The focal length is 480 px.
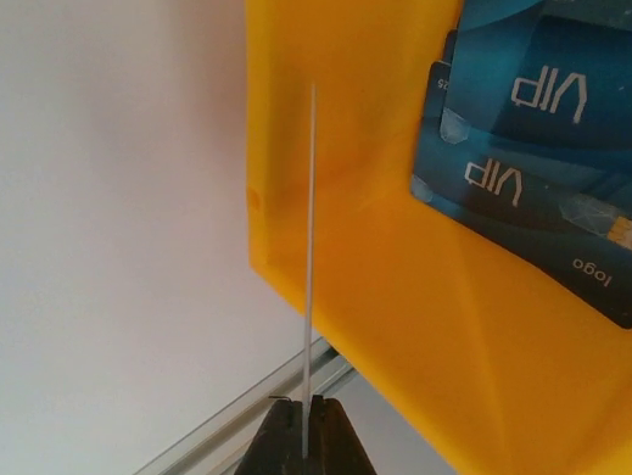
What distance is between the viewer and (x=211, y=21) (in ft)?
0.50

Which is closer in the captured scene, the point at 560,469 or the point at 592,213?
the point at 560,469

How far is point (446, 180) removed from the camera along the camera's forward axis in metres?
0.17

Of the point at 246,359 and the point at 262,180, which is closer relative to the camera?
the point at 262,180

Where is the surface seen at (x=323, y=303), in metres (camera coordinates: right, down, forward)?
(0.002, 0.021, 0.151)

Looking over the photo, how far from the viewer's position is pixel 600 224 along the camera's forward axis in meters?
0.14

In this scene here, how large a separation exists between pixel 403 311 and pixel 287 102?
0.239 feet

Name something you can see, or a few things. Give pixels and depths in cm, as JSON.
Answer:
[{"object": "yellow bin", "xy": [404, 319], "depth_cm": 14.9}, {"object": "thin pale credit card", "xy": [311, 234], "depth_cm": 16.0}]

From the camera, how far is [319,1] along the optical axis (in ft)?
0.37

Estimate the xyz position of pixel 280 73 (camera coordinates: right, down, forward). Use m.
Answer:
(-0.009, -0.040, 0.118)

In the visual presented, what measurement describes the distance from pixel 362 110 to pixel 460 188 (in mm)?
49

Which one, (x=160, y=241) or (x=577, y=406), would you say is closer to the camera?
(x=577, y=406)

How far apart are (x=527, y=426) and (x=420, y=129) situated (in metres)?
0.10

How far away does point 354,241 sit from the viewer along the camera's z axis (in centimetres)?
17.0

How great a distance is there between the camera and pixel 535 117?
14.0cm

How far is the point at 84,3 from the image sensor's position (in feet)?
0.41

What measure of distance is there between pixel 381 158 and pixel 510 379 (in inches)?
3.28

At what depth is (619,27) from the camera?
0.12 meters
